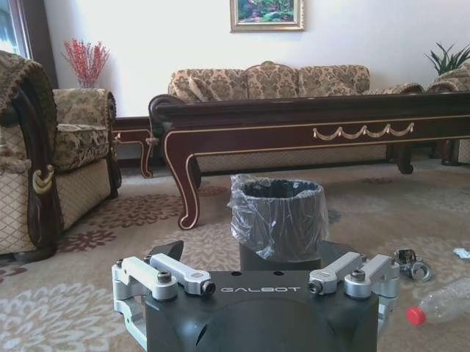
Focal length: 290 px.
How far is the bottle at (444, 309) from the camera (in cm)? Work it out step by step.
Physical size ≈ 6.5 cm
Opposite edges: (435, 291), (449, 320)
Size in pixels = √((449 - 435)² + (320 - 291)²) = 32 px
Depth = focal length × physical size / size in pixels = 290 × 6.5 / 32 = 58.9 cm
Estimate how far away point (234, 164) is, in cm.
233.0
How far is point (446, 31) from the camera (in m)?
3.239
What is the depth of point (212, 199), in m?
1.627
